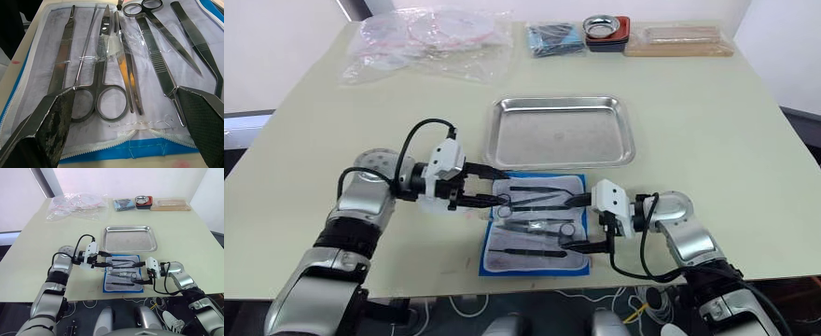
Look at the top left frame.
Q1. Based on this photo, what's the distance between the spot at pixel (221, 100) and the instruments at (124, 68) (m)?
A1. 0.066 metres

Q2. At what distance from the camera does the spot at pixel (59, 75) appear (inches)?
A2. 4.3 inches

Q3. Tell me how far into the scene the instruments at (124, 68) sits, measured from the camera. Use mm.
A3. 110 millimetres

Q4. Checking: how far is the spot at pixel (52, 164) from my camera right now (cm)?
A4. 6.2 centimetres

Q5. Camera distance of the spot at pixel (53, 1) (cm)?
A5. 19.6 centimetres

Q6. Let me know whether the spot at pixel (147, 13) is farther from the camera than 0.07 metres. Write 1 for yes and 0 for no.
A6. 1

